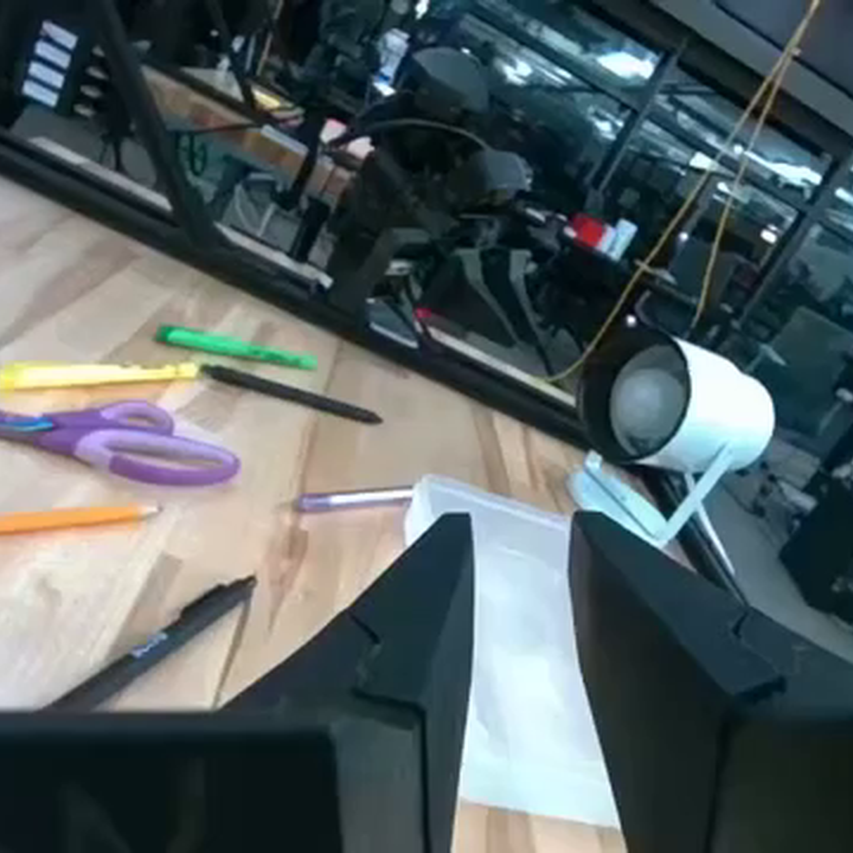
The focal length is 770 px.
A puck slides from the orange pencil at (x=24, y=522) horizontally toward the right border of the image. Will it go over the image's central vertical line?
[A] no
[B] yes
[B] yes

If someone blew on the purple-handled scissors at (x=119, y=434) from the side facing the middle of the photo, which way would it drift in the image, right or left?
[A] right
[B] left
[B] left

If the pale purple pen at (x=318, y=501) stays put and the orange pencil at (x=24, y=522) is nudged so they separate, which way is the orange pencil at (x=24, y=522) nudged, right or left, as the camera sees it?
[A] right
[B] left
[B] left

